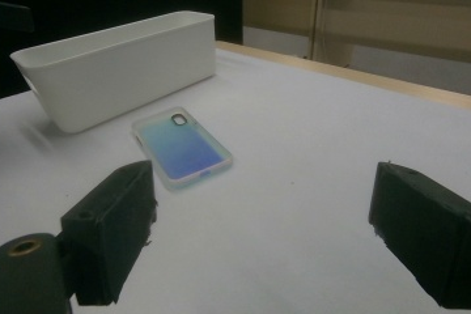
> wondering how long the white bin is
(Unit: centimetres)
I make the white bin about 25.8cm.
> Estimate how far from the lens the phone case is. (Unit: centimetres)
Maybe 32.0cm.
